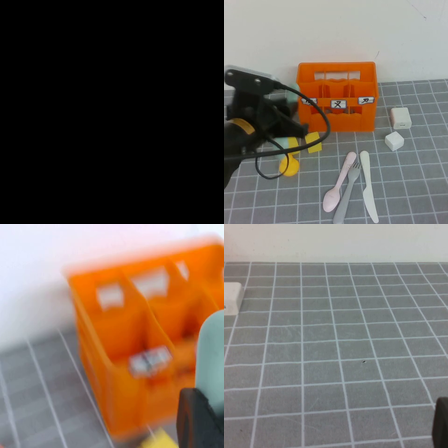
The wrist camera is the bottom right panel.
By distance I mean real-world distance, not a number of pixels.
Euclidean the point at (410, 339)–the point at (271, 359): 20.4 cm.
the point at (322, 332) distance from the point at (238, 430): 18.4 cm.
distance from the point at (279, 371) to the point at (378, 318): 18.8 cm.
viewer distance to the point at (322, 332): 42.4 cm.
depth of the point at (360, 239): 59.0 cm.
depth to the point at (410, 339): 42.3 cm.
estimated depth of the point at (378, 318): 46.0 cm.
